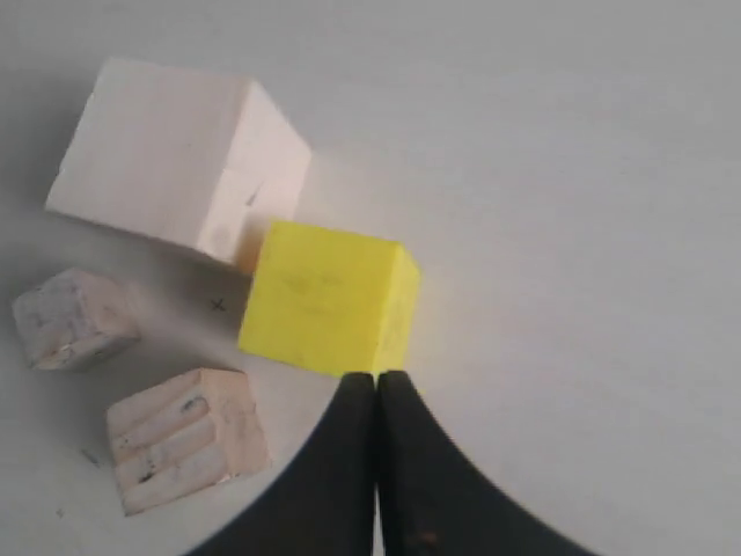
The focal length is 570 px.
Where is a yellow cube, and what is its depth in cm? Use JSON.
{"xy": [330, 307], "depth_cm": 23.1}
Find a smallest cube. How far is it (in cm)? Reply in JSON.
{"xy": [73, 321], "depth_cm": 28.2}
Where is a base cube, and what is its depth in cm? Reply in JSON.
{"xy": [186, 434], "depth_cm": 24.4}
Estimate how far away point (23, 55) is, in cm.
38.7
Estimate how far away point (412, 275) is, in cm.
26.5
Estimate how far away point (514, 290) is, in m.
0.273
